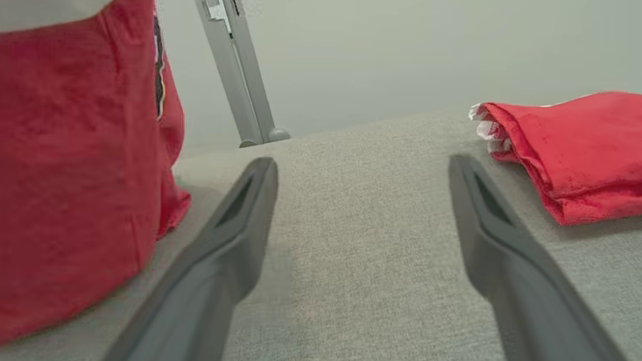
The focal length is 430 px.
camera range to pixel (526, 166) - 304 mm
camera range to pixel (54, 267) - 278 mm
camera range to pixel (397, 159) - 408 mm
camera range to pixel (215, 57) - 763 mm
camera range to pixel (3, 168) - 231 mm
camera range to pixel (546, 86) - 812 mm
measured depth of pixel (502, 260) - 77 mm
